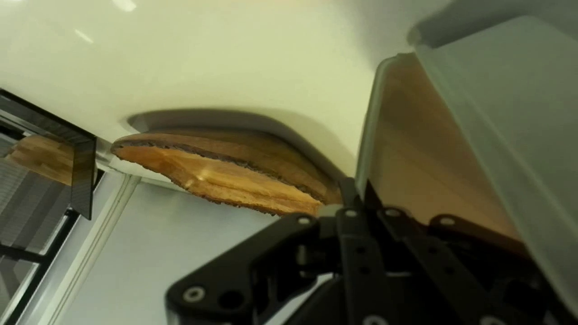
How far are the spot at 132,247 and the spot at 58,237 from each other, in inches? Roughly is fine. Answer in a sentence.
The Euclidean distance from the spot at 132,247 to the spot at 58,237 measures 23 in.
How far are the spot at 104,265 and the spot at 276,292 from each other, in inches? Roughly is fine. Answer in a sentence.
The Euclidean distance from the spot at 104,265 to the spot at 276,292 measures 62 in.
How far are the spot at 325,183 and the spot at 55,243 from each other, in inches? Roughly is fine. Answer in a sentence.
The Euclidean distance from the spot at 325,183 to the spot at 55,243 measures 69 in.
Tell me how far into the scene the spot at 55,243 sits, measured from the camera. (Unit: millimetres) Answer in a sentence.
Along the camera's viewing axis, the spot at 55,243 is 1625 mm out.
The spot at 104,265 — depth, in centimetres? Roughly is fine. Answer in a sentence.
The spot at 104,265 has a depth from the camera of 141 cm.
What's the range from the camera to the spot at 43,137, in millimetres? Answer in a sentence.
The camera sees the spot at 43,137 at a depth of 1128 mm.
